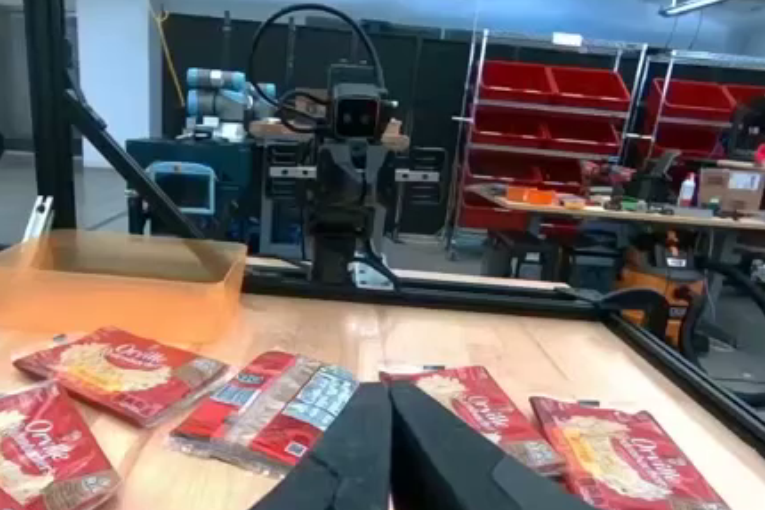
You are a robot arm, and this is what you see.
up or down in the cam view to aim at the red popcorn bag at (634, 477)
Down
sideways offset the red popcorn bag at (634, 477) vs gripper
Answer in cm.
Right by 20.1 cm
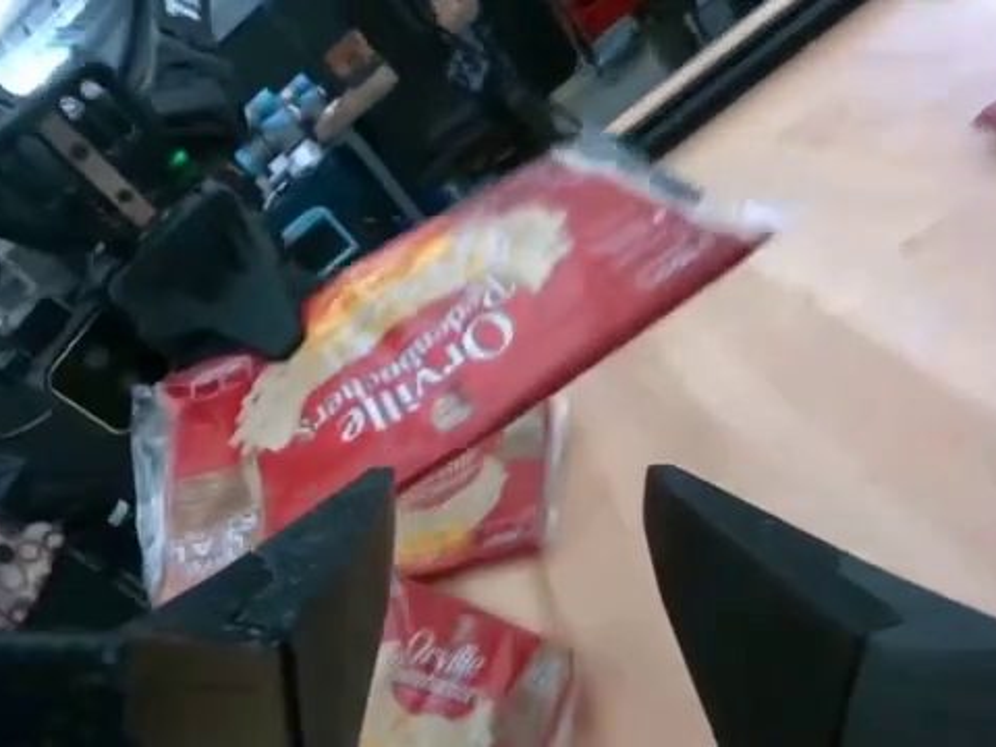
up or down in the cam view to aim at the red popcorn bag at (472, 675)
Down
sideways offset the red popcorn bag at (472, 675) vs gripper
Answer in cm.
Left by 0.3 cm
